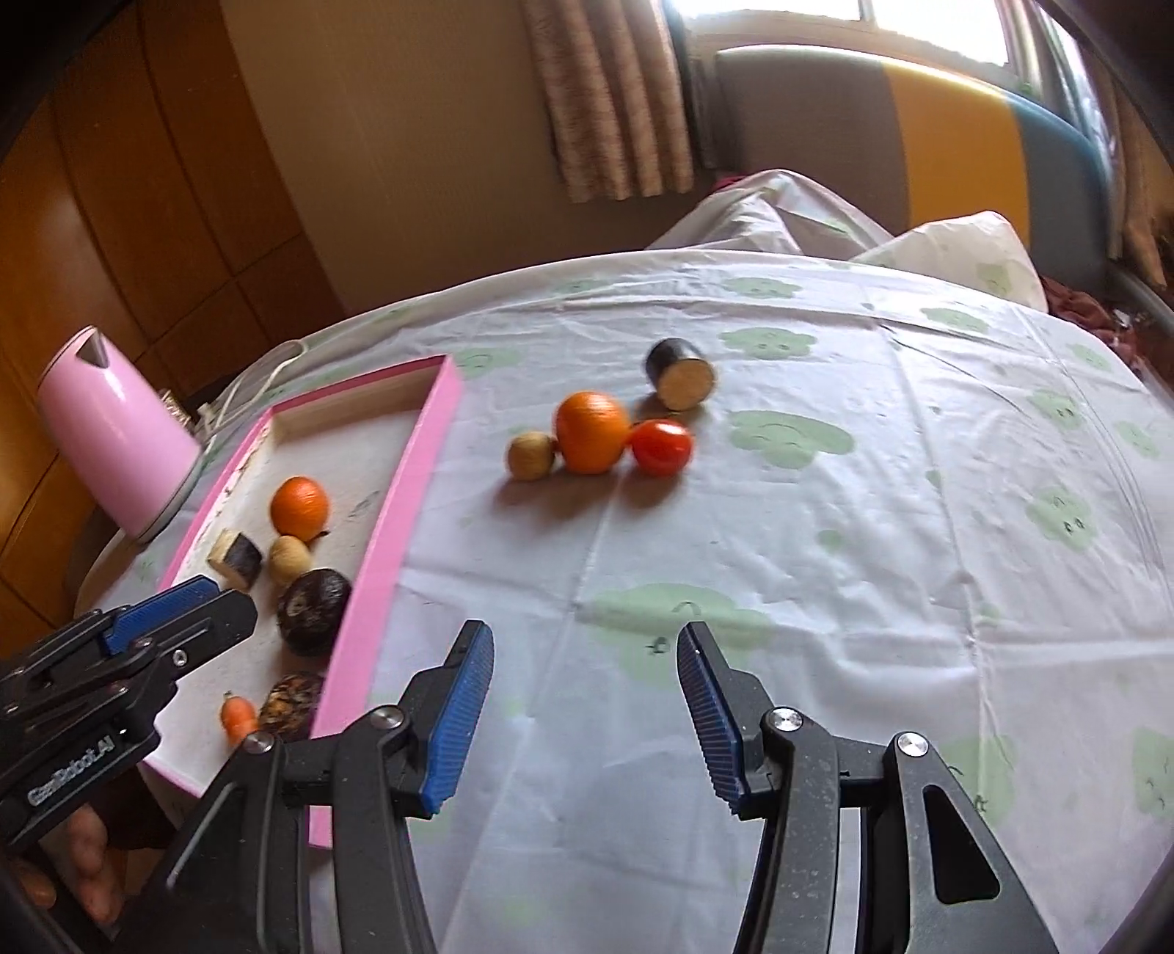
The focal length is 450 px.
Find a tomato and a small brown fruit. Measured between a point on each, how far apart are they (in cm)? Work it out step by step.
Tomato: pixel (660, 446), depth ≈ 20.6 cm
Small brown fruit: pixel (530, 456), depth ≈ 22.3 cm
Offset across the image ≈ 6.2 cm
Depth offset = 22.3 − 20.6 = 1.7 cm
Straight-line distance = √(offset across the image² + depth offset²) = √(6.2² + 1.7²) = 6.4 cm
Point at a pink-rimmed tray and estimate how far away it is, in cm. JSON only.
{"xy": [410, 498], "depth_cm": 22.4}
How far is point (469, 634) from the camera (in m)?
0.111
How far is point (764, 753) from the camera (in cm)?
7.0
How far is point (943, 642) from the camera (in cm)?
12.8
